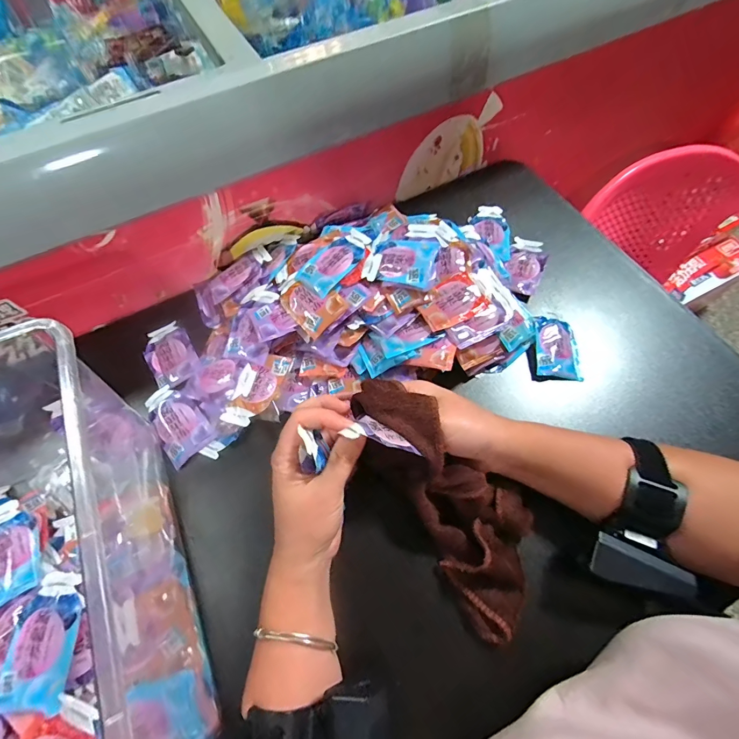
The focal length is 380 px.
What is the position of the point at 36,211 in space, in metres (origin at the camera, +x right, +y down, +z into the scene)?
(-0.509, -0.242, 0.574)

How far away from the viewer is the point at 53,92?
457 mm

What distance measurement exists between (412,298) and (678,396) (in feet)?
0.893

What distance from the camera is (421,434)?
0.275 metres

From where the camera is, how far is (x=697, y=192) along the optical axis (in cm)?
69.5

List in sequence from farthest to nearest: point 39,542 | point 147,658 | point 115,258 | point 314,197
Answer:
point 314,197 > point 115,258 > point 39,542 > point 147,658

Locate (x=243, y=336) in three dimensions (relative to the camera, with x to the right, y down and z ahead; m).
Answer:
(-0.127, -0.033, 0.377)

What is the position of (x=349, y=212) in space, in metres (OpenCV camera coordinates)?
(-0.024, -0.184, 0.440)

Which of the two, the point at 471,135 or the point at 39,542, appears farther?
the point at 471,135

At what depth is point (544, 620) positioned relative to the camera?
28.3cm

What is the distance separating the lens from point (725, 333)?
50.32 inches

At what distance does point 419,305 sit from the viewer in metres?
0.359

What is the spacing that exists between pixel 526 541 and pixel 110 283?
465mm

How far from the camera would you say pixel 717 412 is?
13.88 inches

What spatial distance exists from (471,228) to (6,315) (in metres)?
0.480

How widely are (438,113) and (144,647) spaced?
1.777 feet

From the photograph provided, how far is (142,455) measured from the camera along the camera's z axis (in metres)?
0.325

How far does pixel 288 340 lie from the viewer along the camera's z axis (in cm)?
38.0

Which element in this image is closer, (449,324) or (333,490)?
(333,490)

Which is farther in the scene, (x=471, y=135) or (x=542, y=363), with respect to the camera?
(x=471, y=135)

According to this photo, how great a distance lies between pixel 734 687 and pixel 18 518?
466 mm

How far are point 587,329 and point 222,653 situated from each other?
441 mm

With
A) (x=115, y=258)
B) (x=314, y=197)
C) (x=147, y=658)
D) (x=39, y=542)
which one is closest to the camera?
(x=147, y=658)
